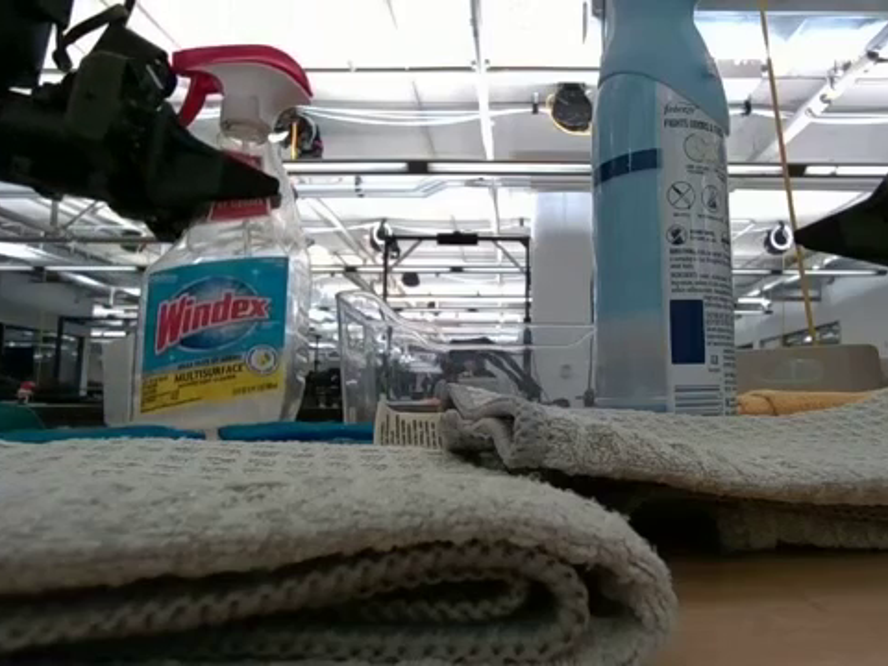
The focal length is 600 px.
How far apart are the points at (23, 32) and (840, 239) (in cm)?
57.7
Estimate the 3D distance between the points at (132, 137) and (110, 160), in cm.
4.8
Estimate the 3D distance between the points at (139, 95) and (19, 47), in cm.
6.6
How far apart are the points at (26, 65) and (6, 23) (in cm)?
2.5
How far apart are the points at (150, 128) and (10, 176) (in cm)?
9.6
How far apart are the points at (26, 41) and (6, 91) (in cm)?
3.6
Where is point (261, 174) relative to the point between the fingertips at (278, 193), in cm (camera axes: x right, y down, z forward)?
-0.4, -0.8, -1.9
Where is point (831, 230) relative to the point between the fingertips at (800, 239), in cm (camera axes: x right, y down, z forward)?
1.5, -0.4, -2.0
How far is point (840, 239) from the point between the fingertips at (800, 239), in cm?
3.2
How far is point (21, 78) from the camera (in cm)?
39.1
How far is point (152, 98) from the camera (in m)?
0.418
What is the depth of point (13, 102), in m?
0.360
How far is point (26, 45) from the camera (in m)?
0.375
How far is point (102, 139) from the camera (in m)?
0.311
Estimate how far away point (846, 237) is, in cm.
46.7
